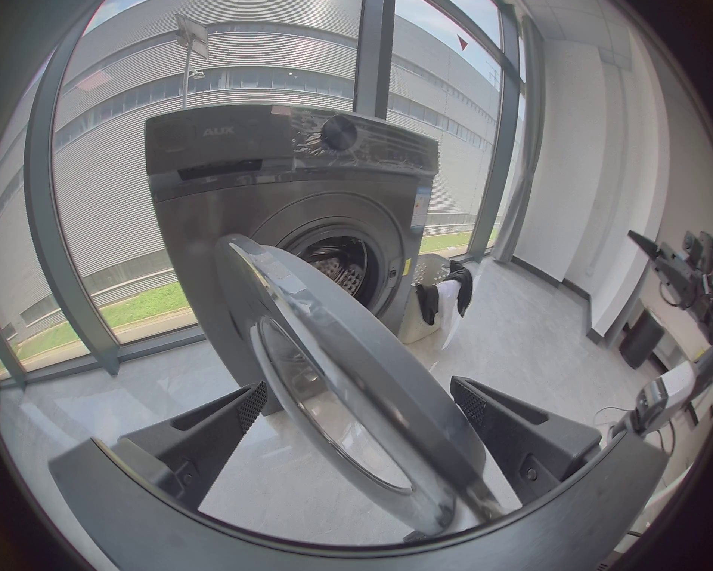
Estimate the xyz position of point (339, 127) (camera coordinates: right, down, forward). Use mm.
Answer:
(-29, -271, 277)

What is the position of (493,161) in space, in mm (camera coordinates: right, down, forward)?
(1289, -1158, 1396)

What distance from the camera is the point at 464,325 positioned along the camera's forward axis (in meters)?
1.096

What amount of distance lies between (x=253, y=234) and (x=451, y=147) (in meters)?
1.479

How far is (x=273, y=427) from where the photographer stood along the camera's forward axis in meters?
0.574

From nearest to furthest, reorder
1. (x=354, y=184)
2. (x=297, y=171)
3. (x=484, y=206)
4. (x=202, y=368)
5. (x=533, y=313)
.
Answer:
(x=297, y=171) → (x=354, y=184) → (x=202, y=368) → (x=533, y=313) → (x=484, y=206)

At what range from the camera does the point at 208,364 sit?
2.427ft

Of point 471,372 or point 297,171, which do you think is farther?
point 471,372

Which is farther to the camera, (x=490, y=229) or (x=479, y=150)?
(x=490, y=229)

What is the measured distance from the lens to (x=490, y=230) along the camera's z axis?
5.651 ft

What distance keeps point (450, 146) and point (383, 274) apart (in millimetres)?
1239

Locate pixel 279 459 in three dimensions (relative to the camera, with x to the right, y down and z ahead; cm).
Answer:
(-25.4, 57.6, 48.4)

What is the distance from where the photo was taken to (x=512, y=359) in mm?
866

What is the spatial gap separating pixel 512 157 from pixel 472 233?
0.980 meters

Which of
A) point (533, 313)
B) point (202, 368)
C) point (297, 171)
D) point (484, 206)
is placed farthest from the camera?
point (484, 206)

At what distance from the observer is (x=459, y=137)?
3.642 feet

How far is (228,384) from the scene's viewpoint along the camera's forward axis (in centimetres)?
68.4

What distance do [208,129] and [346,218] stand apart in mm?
293

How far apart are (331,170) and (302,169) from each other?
53 millimetres

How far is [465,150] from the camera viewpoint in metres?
1.206

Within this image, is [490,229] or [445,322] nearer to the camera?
[445,322]

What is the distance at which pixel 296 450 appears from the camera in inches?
20.42

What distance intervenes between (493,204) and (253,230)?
2.135 metres
